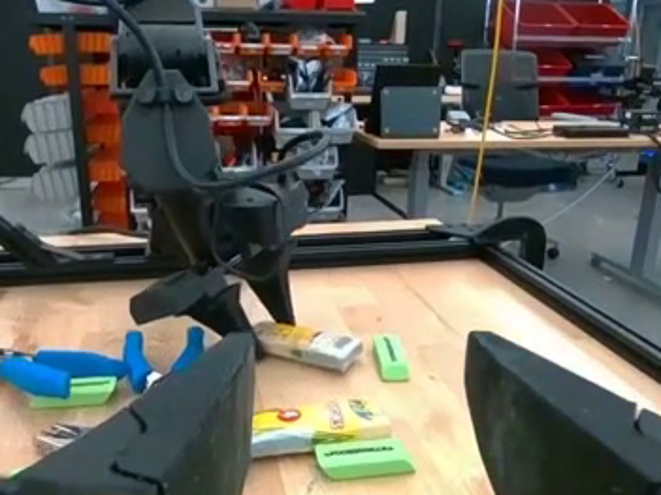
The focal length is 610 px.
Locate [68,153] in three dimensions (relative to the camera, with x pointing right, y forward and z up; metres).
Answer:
(-1.143, 2.607, 0.410)

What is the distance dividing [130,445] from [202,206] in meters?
0.38

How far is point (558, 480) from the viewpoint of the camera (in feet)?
0.25

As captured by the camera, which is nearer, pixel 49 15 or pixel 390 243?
pixel 390 243

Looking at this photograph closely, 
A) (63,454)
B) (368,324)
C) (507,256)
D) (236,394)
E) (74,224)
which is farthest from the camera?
(74,224)

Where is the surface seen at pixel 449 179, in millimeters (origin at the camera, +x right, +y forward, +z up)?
(695, 3661, 399)

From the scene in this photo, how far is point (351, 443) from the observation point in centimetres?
37.1

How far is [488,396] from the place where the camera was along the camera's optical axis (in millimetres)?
97

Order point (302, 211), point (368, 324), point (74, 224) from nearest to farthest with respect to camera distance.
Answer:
point (302, 211), point (368, 324), point (74, 224)

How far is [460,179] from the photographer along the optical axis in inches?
142.23

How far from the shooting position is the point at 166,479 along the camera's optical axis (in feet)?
0.19

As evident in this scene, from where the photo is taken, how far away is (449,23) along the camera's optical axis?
522.9 cm

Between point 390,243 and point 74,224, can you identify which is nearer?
point 390,243

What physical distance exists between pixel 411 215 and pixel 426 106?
0.59 metres

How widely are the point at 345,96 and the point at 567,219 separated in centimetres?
237.0

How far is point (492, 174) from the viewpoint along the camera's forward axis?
299.6 centimetres

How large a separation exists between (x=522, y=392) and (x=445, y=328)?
48.2 cm

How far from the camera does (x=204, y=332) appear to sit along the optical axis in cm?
53.2

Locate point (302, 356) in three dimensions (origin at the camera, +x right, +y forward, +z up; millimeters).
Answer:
(-23, 483, -87)

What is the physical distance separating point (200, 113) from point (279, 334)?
0.20 m

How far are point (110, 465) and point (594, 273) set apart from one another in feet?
11.21

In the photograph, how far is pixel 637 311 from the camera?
9.059 ft

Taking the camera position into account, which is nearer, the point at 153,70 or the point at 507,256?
the point at 153,70
